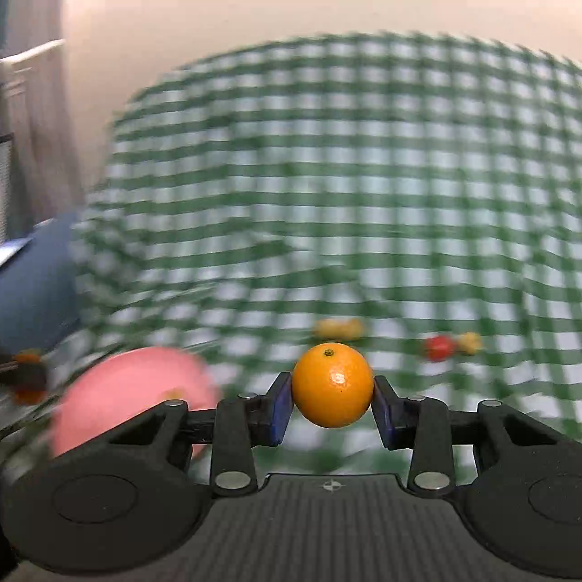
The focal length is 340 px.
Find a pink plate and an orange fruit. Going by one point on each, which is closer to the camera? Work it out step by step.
Pink plate: at (134, 380), depth ≈ 31.6 cm
Orange fruit: at (333, 384), depth ≈ 12.1 cm
Comparison: 12.1 < 31.6
Closer: orange fruit
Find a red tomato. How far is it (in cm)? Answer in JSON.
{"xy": [438, 347], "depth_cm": 33.9}
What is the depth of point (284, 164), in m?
0.547
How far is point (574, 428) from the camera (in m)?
0.235
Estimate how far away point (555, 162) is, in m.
0.483
